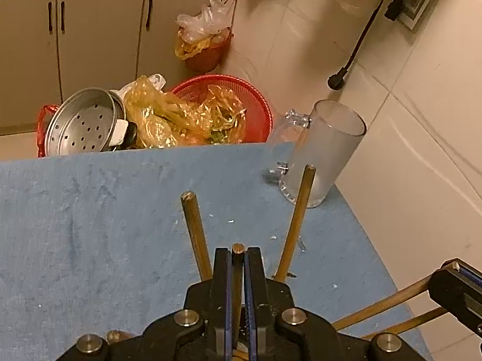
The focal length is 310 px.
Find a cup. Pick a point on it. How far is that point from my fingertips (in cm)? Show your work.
Where the fingertips would meet: at (231, 258), depth ≈ 13.1 cm
Cup: at (331, 133), depth ≈ 36.8 cm
Ahead = object depth - fingertip depth = 36.8 - 13.1 = 23.7 cm
Right of the fingertips ≈ 12.4 cm
Down from the fingertips ≈ -9.0 cm
Distance = √(ahead² + right² + down²) = √(23.7² + 12.4² + (-9.0)²) = 28.2 cm
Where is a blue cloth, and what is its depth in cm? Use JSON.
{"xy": [18, 258], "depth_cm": 29.1}
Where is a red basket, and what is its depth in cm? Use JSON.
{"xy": [191, 90], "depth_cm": 88.2}
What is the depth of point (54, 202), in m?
0.357
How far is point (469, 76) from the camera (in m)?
0.353
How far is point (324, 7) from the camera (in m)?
0.637
